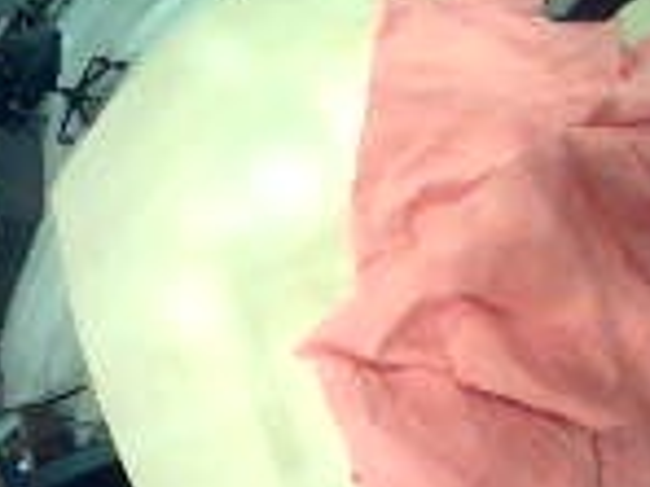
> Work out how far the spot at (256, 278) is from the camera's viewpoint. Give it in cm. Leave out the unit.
21.9
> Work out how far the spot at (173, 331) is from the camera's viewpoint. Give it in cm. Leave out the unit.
24.8
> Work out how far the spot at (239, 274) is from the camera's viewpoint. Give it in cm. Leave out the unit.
22.6
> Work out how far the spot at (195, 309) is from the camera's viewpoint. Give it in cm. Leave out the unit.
24.0
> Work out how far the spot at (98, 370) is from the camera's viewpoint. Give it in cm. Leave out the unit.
29.9
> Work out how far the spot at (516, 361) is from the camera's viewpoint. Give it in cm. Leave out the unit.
10.0
